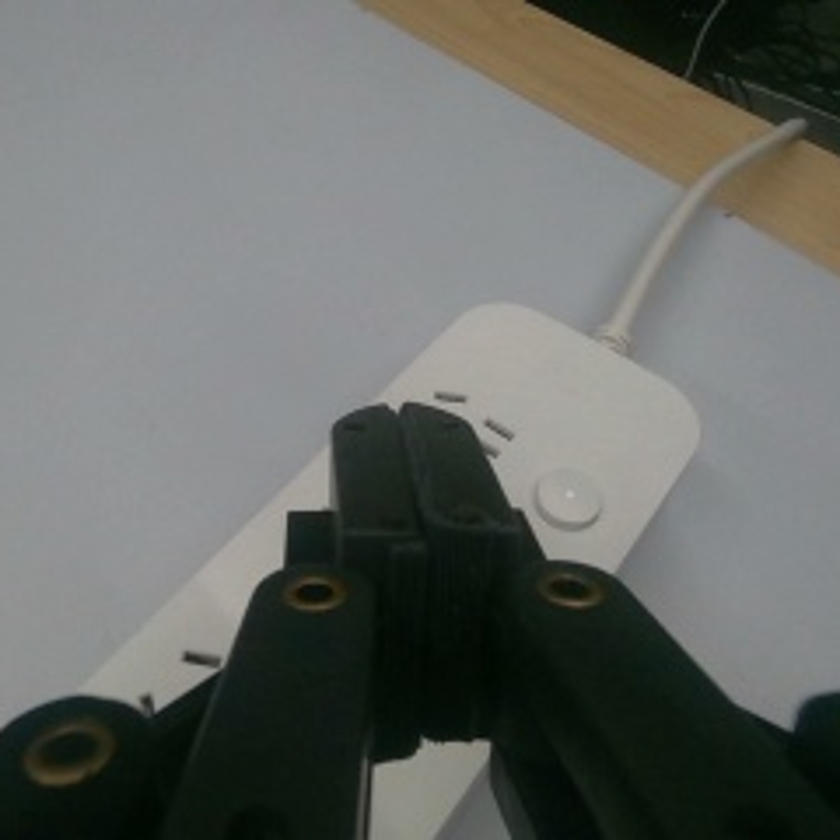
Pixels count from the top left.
Operator: If a marble started at the power strip and rolled straight toward the right edge of the photo, would it cross the photo's centre line?
Robot: No
Operator: To centre the round button seen at (568,498), which direction would be productive to pan, right or left?
Robot: Right
Operator: Does the power strip appear somewhere other than left of the photo's centre?
Robot: Yes
